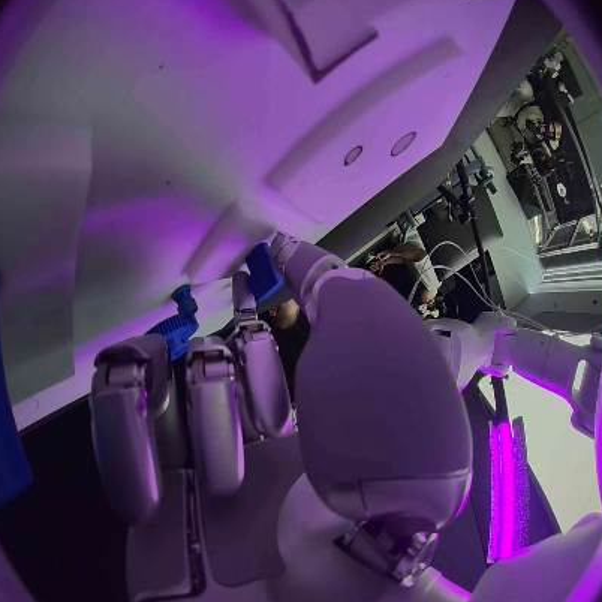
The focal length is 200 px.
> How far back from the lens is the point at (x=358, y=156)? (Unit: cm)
10.2 cm.
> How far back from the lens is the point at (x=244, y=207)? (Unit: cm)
9.2 cm.
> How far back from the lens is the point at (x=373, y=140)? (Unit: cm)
9.4 cm.
